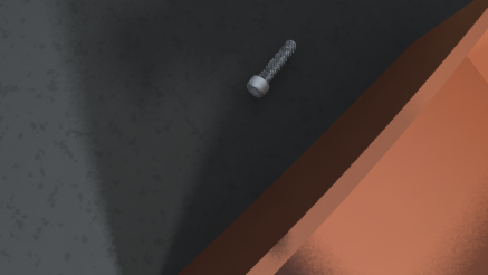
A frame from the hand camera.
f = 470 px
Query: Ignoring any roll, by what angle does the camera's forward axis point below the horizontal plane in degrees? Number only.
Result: 69
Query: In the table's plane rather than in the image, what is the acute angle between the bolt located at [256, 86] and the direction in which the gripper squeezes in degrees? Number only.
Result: 52
